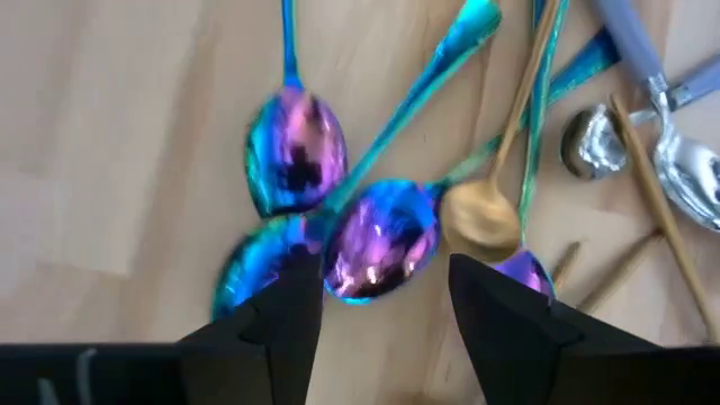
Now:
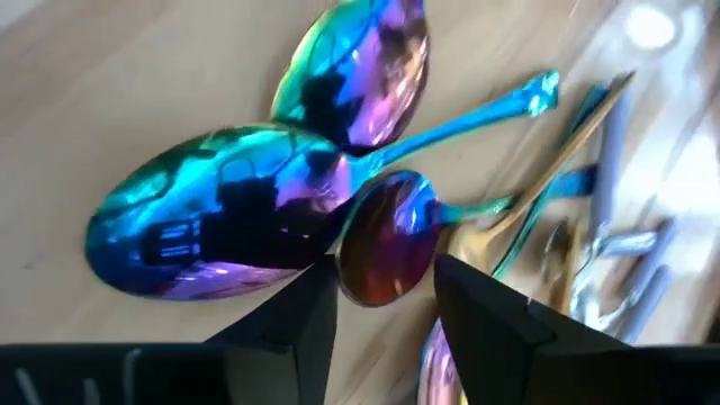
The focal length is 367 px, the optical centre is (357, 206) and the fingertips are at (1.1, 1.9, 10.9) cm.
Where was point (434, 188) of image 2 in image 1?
[410, 178]
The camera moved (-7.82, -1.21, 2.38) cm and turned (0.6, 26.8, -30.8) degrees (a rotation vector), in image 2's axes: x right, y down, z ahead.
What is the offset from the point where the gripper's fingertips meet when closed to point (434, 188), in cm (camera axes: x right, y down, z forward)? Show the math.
Same point in image 1: (410, 178)
Lens distortion: small
With the camera's turn undone = (410, 178) rotated by (-0.6, -26.8, 30.8) degrees = (249, 166)
Parallax in x = 249 - 434 = -185 px
Pixels from centre = 249 - 357 = -108 px
Depth = (focal length * move right - pixels from centre * move ahead) / parallax = (367 * (-7.82) - (-108) * 2.38) / (-185) = (-2869.94 - (-257.04)) / (-185) = -2612.9 / (-185) = 14.1 cm
Right of the camera = (x - centre x) * depth / focal length = (434 - 357) * 14.1 / 367 = 3.0 cm
Down from the camera = (y - centre y) * depth / focal length = (188 - 206) * 14.1 / 367 = -0.7 cm
Offset = (right, down, depth) - fingertips = (3.0, -0.7, 14.1) - (1.1, 1.9, 10.9) = (1.9, -2.6, 3.2) cm
Would the fingertips close on that exact spot? no
